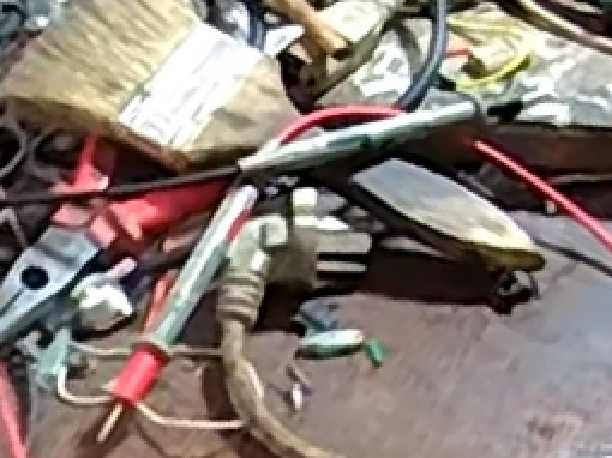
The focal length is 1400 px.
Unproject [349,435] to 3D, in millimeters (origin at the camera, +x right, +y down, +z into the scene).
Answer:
(14, 64, 438)

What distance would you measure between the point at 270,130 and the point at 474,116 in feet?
0.243

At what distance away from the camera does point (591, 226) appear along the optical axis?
50.3 centimetres

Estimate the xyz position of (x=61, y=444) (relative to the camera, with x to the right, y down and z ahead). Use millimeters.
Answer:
(-74, 66, 446)

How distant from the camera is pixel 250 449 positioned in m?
0.438

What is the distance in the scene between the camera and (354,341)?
1.543 ft

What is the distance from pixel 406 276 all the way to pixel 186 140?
9.2 centimetres

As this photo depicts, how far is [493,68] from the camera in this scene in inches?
21.30

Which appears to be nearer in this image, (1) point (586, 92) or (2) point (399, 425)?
(2) point (399, 425)

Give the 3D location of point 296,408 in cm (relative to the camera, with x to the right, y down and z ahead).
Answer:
(-0.3, 5.7, 44.8)

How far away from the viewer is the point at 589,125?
0.516 m

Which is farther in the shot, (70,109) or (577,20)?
(577,20)

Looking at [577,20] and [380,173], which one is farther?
[577,20]

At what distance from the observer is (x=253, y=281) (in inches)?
18.54

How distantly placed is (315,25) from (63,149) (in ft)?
0.347

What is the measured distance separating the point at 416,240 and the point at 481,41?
10.6 cm

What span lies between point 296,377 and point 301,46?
0.142m

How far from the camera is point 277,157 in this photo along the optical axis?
481 millimetres

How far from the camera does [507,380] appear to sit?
0.450 meters

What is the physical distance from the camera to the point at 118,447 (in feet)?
1.450

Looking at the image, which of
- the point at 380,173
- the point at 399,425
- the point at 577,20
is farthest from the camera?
the point at 577,20

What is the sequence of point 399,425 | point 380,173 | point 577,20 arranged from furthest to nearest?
point 577,20, point 380,173, point 399,425

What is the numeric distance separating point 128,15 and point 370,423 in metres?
0.186
